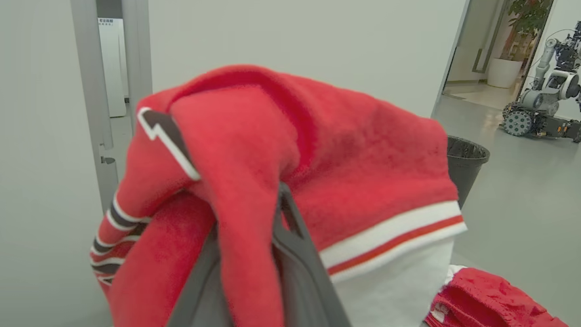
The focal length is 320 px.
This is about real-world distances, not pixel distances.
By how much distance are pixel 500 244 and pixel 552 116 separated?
6.619ft

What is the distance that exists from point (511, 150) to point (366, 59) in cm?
220.3

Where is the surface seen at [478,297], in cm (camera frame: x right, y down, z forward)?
(23.2, 16.8, 41.9)

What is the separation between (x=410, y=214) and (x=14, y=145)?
0.534 meters

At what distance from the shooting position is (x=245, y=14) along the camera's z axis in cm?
58.2

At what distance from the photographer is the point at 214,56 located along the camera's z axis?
1.864 ft

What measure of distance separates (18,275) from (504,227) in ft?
5.838

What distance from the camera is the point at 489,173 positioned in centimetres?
208.2

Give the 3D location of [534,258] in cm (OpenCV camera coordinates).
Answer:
(95.8, 37.6, 134.7)

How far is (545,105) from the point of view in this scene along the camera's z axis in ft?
9.221

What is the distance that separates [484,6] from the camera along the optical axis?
14.152 feet

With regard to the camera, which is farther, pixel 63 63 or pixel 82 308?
pixel 82 308

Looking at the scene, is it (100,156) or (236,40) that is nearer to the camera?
(100,156)

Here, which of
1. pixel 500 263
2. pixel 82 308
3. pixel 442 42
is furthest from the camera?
pixel 500 263

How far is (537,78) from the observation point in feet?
9.856

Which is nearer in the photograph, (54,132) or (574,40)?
(54,132)

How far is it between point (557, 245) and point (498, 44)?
4013 millimetres

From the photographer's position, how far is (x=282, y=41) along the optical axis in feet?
2.149

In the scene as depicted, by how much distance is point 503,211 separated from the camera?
166.4 centimetres

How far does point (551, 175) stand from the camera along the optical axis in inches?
85.89

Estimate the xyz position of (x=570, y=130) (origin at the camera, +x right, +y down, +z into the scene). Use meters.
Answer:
(2.289, -0.268, 2.861)

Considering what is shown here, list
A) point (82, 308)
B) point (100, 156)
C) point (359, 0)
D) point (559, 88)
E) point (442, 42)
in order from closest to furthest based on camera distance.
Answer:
1. point (100, 156)
2. point (82, 308)
3. point (359, 0)
4. point (442, 42)
5. point (559, 88)

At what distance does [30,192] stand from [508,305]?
69.4 cm
